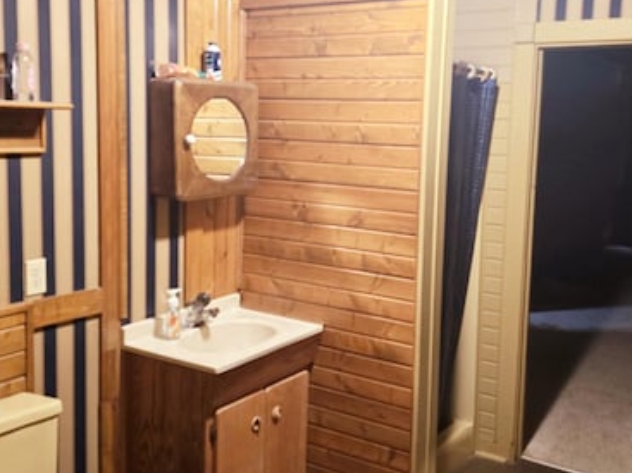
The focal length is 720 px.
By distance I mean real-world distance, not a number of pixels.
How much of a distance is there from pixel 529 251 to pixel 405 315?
0.92 meters

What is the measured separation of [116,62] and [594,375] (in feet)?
11.9

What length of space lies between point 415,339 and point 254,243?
0.84 meters

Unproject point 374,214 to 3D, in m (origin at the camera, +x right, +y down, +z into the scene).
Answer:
(0.22, -0.09, 2.72)

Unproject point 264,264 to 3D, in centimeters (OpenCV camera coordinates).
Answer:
(-21, 11, 309)

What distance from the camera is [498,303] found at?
3359 mm

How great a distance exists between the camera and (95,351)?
2.65 meters

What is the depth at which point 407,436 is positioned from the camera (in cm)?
277

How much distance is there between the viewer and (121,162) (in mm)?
2617

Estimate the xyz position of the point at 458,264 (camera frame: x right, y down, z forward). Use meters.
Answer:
(0.64, 0.12, 3.20)

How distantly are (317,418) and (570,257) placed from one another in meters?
4.99

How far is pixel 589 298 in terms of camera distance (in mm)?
6840

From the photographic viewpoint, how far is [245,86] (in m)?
2.82

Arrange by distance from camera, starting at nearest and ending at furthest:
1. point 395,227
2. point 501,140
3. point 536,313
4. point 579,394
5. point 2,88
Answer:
point 2,88, point 395,227, point 501,140, point 579,394, point 536,313

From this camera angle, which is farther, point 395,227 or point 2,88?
point 395,227

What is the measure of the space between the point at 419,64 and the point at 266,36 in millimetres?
735

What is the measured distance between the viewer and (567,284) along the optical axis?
23.7ft

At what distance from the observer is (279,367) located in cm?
280

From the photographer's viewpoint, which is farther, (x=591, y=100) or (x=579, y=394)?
(x=591, y=100)

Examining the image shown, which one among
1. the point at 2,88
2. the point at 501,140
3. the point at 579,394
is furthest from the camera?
the point at 579,394

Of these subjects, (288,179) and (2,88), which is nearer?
(2,88)

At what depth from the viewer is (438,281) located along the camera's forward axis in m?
2.76

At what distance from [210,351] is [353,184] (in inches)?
33.0
